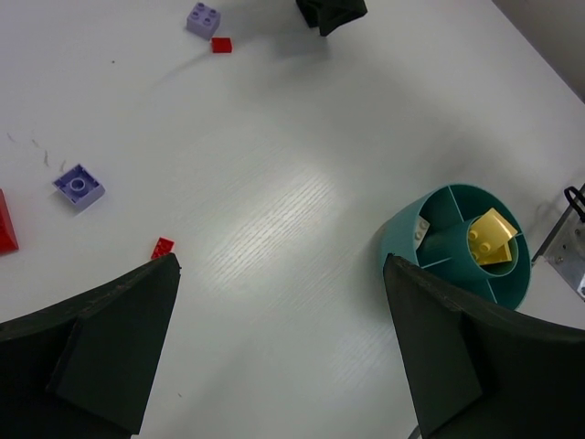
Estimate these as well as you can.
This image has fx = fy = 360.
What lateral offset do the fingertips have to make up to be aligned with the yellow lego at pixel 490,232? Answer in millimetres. right by 193
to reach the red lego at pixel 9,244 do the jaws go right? nope
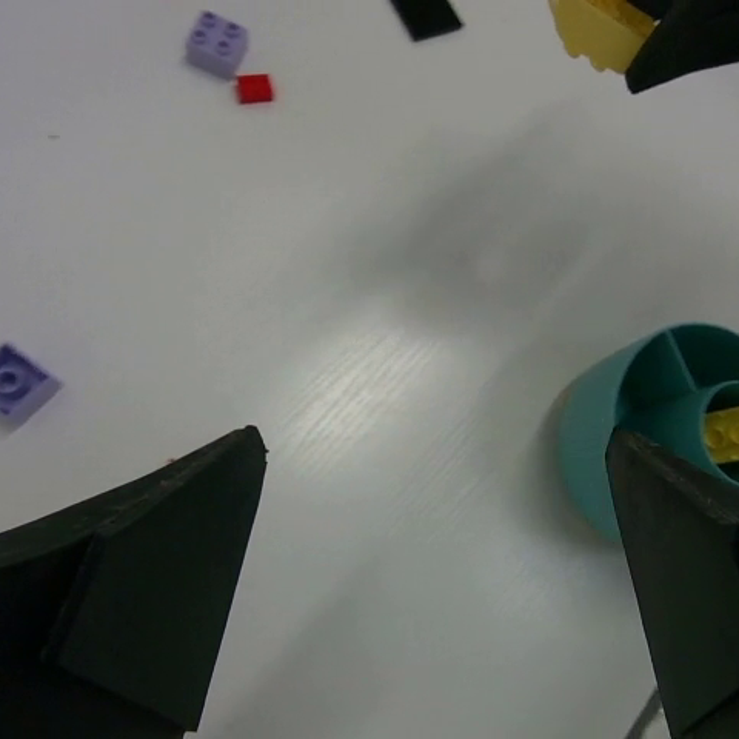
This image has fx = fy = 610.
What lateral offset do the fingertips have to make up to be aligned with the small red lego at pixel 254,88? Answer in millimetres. left by 135
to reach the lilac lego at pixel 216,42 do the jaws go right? nope
